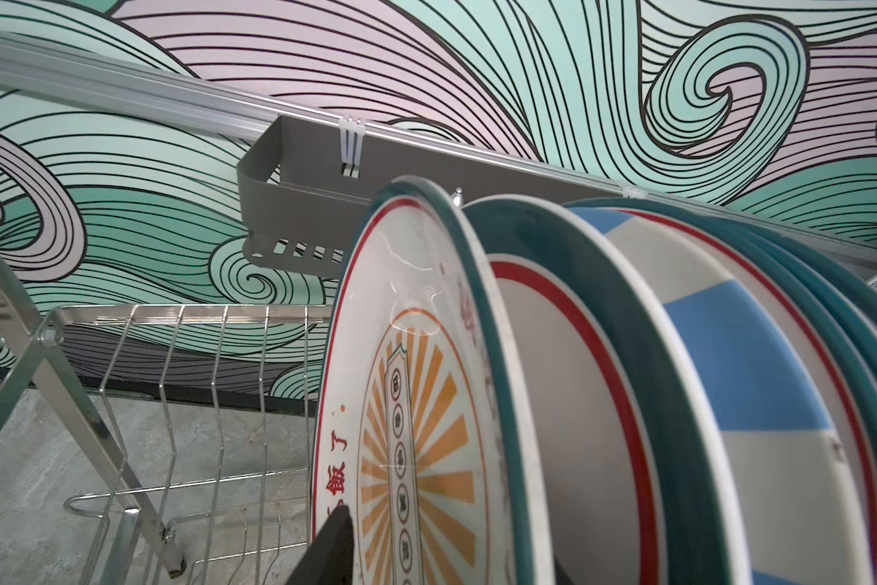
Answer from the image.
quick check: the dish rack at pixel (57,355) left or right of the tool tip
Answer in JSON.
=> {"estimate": "left"}
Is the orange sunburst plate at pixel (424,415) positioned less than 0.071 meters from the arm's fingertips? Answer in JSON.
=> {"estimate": true}
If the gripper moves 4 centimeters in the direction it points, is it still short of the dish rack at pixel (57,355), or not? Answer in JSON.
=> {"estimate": true}
